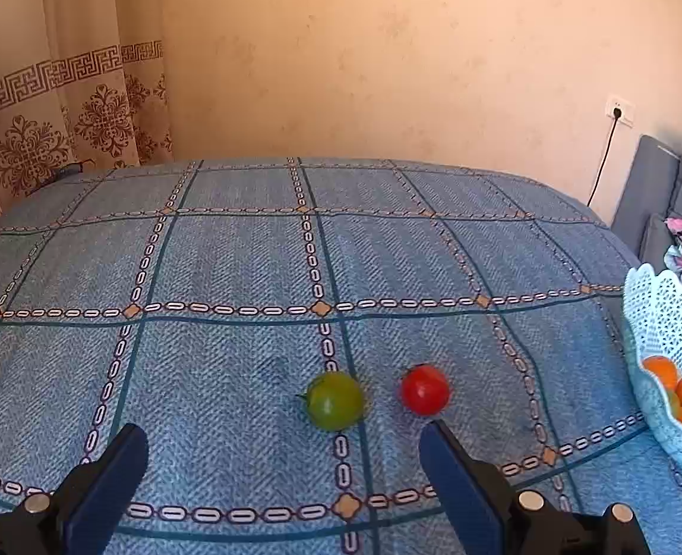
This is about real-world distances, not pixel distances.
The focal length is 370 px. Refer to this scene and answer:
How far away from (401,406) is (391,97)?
97.1 centimetres

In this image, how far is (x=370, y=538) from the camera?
0.13 metres

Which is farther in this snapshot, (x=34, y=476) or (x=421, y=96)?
(x=421, y=96)

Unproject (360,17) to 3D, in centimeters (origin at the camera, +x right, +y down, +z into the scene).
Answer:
(8.4, -70.3, 80.5)

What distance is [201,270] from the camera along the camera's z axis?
9.78 inches

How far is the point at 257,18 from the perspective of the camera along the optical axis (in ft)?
2.54

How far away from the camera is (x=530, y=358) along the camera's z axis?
0.736 ft

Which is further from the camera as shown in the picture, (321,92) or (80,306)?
(321,92)

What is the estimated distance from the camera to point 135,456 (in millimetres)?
81

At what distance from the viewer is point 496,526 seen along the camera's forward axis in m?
0.06

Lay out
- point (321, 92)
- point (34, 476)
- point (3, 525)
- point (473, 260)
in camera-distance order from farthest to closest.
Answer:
point (321, 92)
point (473, 260)
point (34, 476)
point (3, 525)

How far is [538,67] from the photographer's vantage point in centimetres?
90.1

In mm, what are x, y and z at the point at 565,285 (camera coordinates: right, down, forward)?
(211, 1, 295)

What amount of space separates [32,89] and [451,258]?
570 mm

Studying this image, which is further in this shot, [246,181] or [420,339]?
[246,181]

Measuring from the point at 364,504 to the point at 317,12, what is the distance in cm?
103.5

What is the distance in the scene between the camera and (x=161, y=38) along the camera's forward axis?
0.73 metres

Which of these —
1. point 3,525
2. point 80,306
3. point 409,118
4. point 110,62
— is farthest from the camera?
point 409,118

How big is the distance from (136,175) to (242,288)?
263 millimetres

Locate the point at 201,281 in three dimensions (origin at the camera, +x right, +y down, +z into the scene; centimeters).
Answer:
(-9.6, 0.2, 24.0)

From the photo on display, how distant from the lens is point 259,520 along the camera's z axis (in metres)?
0.13

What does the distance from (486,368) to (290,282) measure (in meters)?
0.14

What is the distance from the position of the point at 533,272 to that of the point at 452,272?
89 mm
